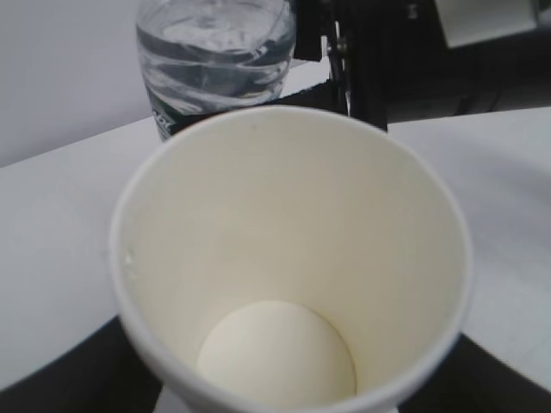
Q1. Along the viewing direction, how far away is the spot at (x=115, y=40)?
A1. about 38.7 cm

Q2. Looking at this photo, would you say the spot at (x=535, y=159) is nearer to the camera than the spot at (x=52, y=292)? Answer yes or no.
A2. no

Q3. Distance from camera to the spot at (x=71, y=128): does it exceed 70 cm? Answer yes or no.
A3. no

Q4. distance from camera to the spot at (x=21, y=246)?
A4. about 29.4 cm

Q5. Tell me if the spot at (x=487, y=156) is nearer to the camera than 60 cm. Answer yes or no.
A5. yes

